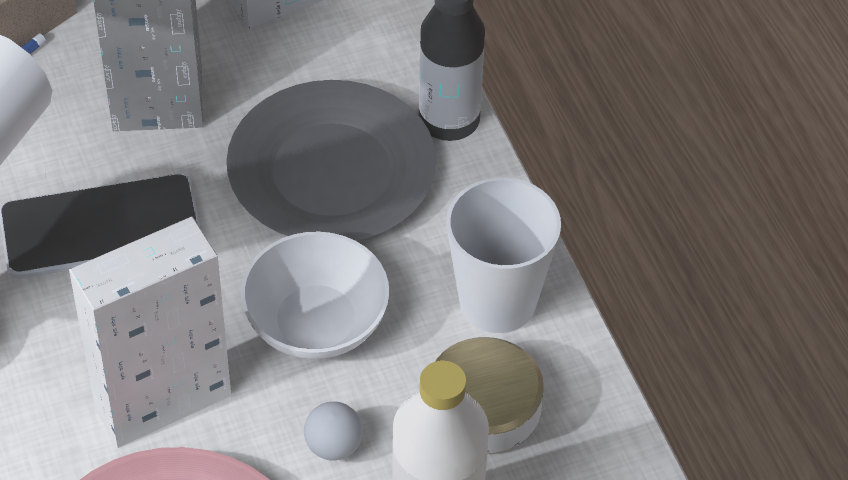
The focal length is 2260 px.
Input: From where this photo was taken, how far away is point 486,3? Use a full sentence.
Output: Measured from the camera, point 486,3 is 311 centimeters away.
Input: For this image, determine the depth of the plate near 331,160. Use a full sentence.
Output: The plate near 331,160 has a depth from the camera of 181 centimeters.
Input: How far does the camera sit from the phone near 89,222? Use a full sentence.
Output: The depth of the phone near 89,222 is 177 centimeters.
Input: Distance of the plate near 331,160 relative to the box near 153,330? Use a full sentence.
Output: The plate near 331,160 lies at a distance from the box near 153,330 of about 30 centimeters.
